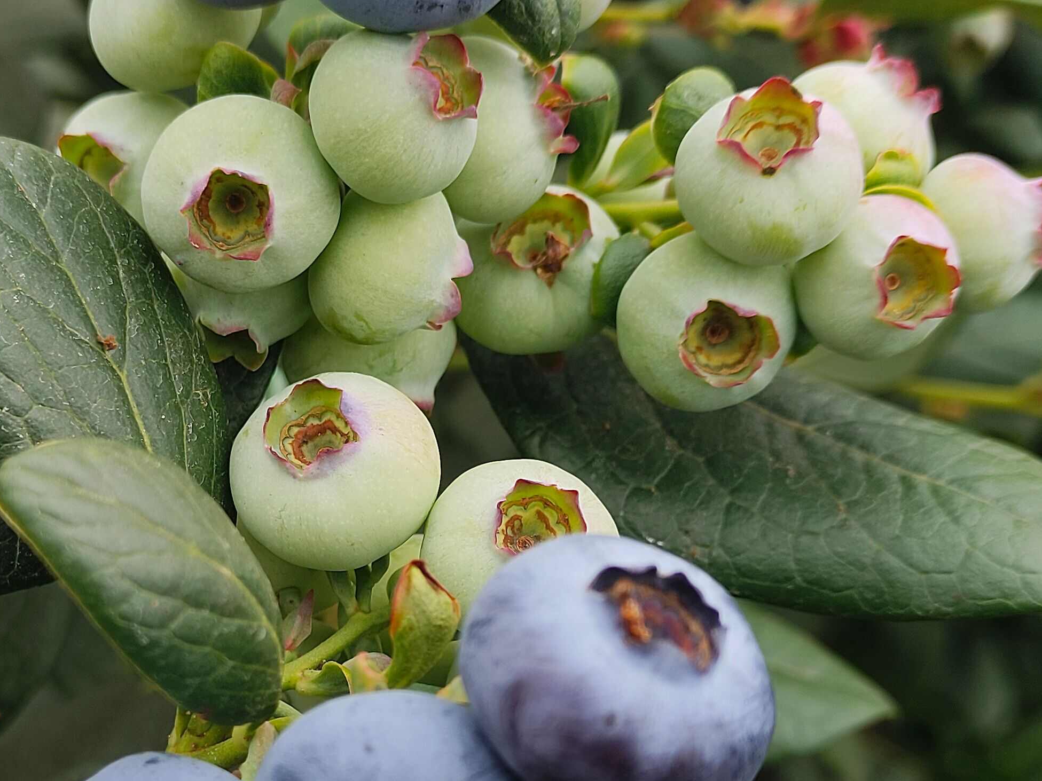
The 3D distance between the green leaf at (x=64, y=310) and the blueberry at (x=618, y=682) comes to 48 mm.
